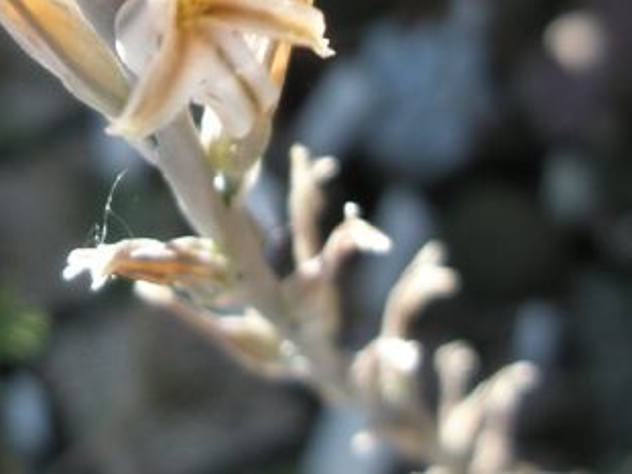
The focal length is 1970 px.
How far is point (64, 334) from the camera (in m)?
0.69
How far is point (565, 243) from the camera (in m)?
0.70
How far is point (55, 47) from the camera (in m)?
0.28
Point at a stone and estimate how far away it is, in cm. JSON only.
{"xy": [163, 407], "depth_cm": 67.8}
